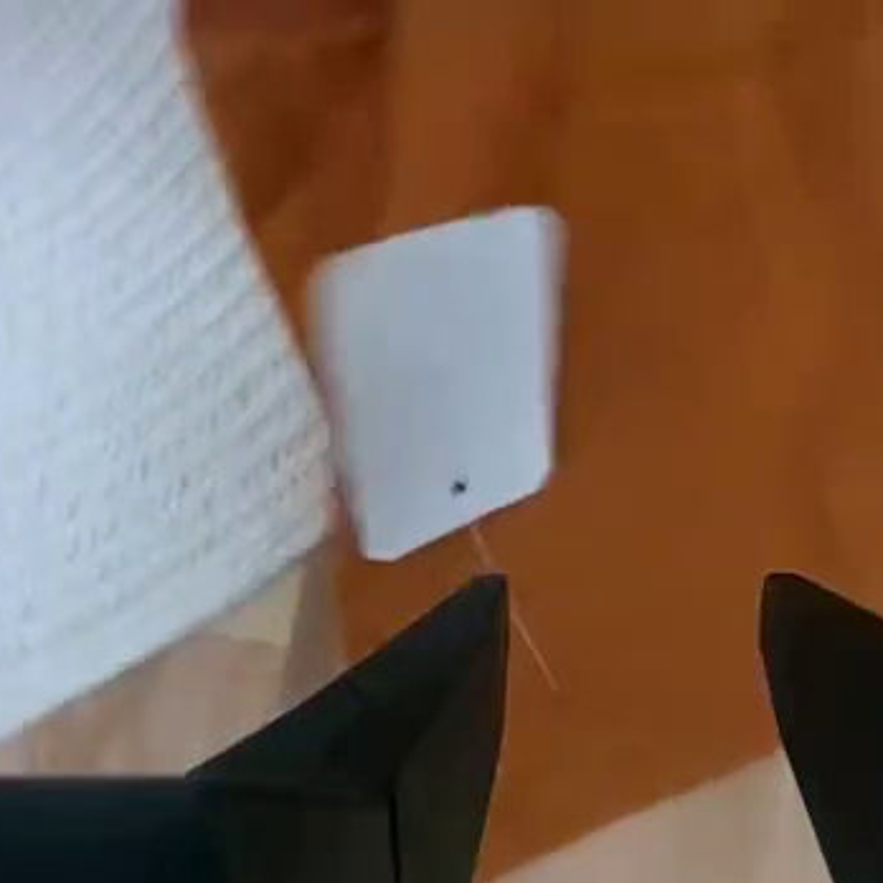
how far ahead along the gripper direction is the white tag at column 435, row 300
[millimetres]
about 41 mm
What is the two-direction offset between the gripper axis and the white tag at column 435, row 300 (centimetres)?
left 3.1 cm, up 3.2 cm
